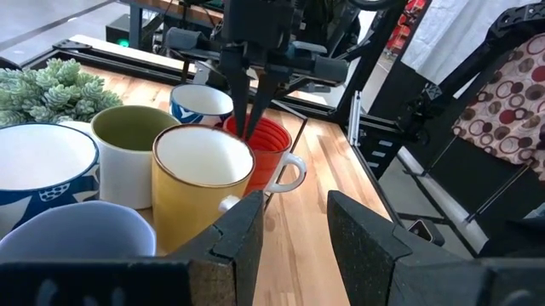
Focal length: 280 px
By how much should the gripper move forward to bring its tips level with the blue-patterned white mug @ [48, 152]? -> ~0.109 meters
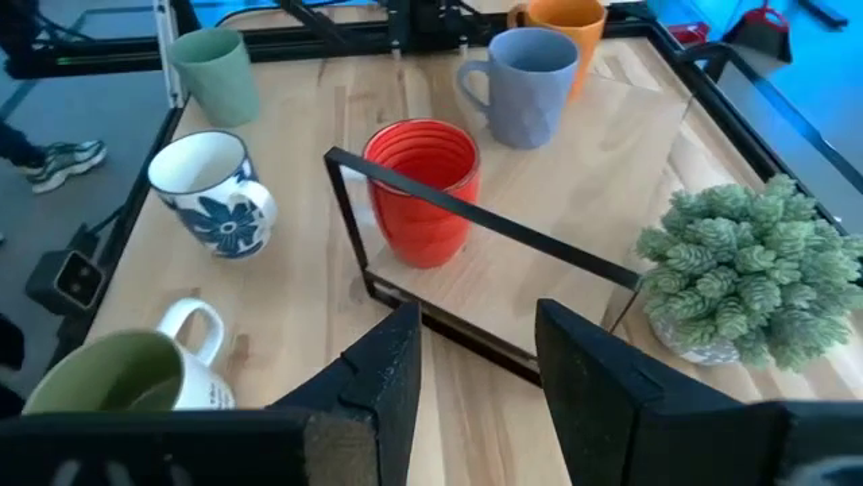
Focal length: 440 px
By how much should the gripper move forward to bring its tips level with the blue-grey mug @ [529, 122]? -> ~0.366 meters
